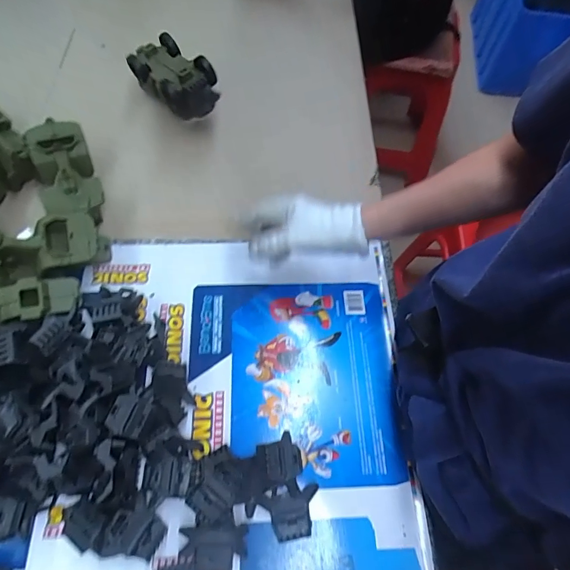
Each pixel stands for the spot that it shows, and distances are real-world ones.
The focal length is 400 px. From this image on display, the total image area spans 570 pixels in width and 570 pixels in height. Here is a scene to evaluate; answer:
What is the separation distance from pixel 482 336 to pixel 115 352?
38.7 cm

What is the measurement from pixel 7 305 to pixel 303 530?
41.7 cm

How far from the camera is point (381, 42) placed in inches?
42.62

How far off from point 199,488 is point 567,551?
322 mm

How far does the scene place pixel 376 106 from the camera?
1.531m

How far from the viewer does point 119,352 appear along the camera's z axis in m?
0.471

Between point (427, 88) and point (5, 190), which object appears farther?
point (427, 88)

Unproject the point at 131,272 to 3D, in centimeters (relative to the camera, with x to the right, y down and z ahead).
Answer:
(-21.5, -1.7, 56.5)

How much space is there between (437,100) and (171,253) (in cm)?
106.7

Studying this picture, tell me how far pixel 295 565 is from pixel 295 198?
1.313 feet

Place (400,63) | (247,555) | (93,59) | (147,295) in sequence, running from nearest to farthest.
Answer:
1. (247,555)
2. (147,295)
3. (93,59)
4. (400,63)

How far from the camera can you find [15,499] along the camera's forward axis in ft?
1.353

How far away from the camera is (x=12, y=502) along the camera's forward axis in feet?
1.339

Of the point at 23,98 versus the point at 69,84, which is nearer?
the point at 69,84

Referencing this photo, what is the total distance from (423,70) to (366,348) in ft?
3.024

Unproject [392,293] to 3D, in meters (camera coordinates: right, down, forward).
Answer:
(0.151, 0.013, 0.564)

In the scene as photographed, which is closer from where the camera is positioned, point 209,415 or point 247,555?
point 247,555

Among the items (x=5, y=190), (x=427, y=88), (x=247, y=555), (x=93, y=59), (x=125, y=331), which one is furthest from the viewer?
(x=427, y=88)

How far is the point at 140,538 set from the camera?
1.355 ft

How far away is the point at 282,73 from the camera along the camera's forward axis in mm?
1038

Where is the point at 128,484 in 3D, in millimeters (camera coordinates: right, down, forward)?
(-163, 208, 422)

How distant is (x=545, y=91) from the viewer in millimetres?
321

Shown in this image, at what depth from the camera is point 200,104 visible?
61.6cm
